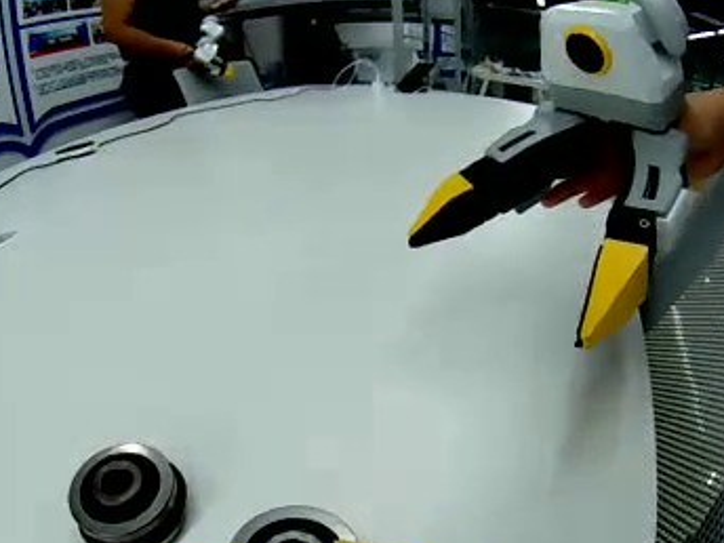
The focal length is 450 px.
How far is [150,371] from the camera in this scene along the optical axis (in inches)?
8.14

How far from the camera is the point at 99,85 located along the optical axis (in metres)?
2.100

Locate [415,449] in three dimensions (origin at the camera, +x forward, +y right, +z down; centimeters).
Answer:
(17.2, 2.4, 7.2)

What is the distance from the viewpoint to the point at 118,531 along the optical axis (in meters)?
0.109

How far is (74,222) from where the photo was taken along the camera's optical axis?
41.2 centimetres

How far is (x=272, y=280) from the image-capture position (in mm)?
289

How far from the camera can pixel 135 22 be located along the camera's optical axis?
1263mm

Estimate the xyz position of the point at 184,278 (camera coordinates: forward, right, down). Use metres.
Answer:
(0.292, -0.122, 0.003)

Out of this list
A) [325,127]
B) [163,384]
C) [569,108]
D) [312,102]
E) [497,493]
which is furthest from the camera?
[312,102]

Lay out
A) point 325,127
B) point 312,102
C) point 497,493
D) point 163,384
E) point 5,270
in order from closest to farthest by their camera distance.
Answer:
point 497,493
point 163,384
point 5,270
point 325,127
point 312,102

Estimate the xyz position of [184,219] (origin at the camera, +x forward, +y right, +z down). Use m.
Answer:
(0.391, -0.163, -0.052)

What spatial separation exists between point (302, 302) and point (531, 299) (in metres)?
0.149

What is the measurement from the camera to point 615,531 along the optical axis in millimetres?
134

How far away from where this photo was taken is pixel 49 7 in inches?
63.38

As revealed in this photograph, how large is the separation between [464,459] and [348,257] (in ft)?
0.600

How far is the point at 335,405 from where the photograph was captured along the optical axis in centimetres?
19.3

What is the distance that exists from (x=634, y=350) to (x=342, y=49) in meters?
2.947

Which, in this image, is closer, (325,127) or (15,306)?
(15,306)

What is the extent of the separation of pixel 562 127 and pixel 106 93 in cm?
267.3

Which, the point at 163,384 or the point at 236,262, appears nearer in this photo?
the point at 163,384

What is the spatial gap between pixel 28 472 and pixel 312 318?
172 millimetres

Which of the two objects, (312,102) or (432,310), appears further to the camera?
(312,102)

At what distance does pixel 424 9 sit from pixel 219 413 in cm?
301.8
